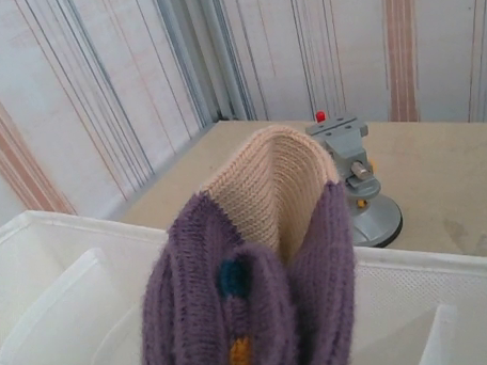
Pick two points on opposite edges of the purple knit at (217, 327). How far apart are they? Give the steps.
True size ≈ 3.4 cm
Opposite edges: (143, 327), (351, 327)
Size in the image = 351 - 143 = 208 px
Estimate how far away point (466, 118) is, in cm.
46.7
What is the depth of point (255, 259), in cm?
8.3
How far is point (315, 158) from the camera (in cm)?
9.5
